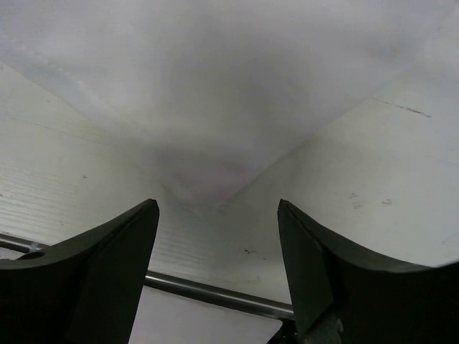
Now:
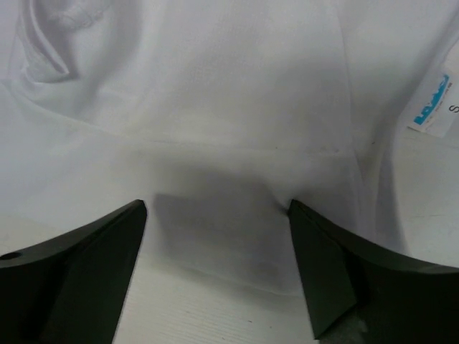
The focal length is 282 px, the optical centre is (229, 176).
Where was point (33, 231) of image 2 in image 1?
out of view
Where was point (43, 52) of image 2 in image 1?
out of view
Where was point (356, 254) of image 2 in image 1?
on the gripper
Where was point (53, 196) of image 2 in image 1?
out of view
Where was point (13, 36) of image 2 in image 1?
out of view
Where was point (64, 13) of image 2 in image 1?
out of view
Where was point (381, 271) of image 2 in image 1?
on the gripper
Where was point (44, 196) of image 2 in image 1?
out of view
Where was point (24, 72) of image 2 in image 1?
out of view
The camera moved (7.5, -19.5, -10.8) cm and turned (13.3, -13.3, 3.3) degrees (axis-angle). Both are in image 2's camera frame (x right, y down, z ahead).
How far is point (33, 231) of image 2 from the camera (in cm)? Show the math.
Same point in image 1: out of view, so can't triangulate
Estimated depth ≈ 21.2 cm
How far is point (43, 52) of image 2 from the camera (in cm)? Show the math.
Same point in image 1: out of view, so can't triangulate
Estimated depth ≈ 15.7 cm
